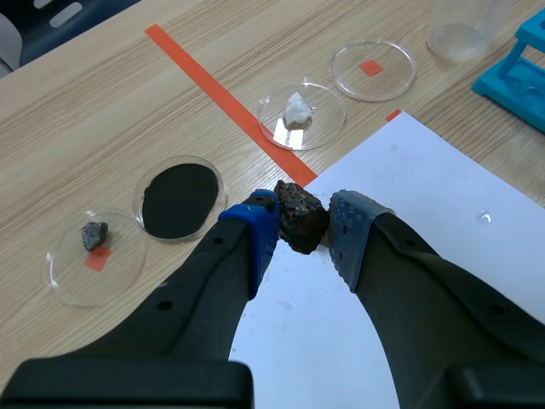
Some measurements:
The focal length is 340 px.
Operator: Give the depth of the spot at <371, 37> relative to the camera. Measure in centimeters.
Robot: Somewhere near 39.6 centimeters.
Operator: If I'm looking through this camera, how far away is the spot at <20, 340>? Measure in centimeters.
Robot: The camera is 28.0 centimeters from the spot at <20, 340>.
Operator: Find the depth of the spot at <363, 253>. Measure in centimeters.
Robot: 12.1 centimeters from the camera.
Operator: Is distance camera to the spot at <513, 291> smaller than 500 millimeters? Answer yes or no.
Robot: yes
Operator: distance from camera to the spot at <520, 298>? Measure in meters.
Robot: Estimated at 0.253 meters.
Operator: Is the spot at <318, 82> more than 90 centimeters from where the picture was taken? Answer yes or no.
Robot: no
